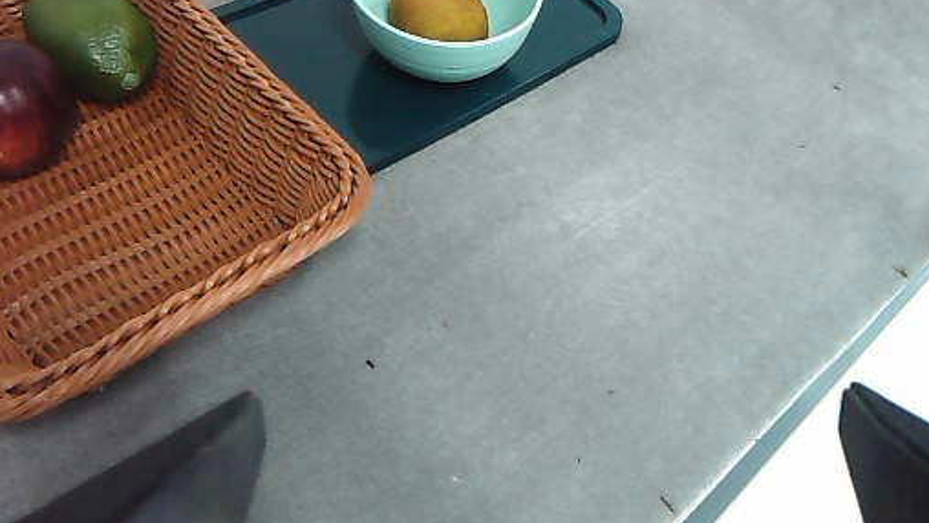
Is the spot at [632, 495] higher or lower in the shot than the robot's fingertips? The spot at [632, 495] is lower in the shot.
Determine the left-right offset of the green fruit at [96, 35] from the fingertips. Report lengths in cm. It's 23.8 cm left.
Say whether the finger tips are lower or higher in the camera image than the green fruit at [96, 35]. In the camera image, the finger tips appear lower than the green fruit at [96, 35].
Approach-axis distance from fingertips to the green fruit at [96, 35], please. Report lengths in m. 0.331 m from the fingertips.
